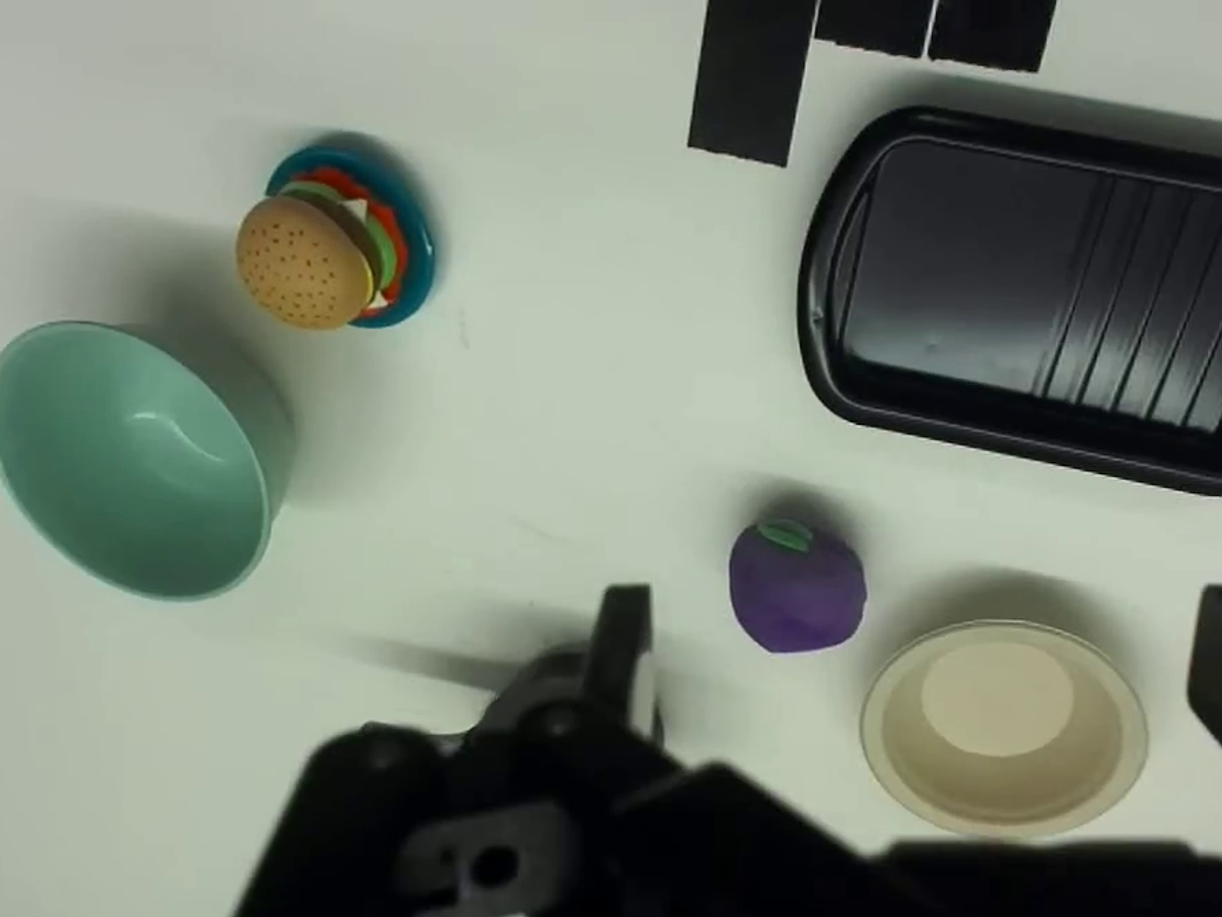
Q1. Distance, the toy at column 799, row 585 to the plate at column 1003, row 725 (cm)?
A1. 18.2

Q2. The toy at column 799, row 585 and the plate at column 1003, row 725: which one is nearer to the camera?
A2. toy

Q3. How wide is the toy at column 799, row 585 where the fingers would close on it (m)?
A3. 0.072

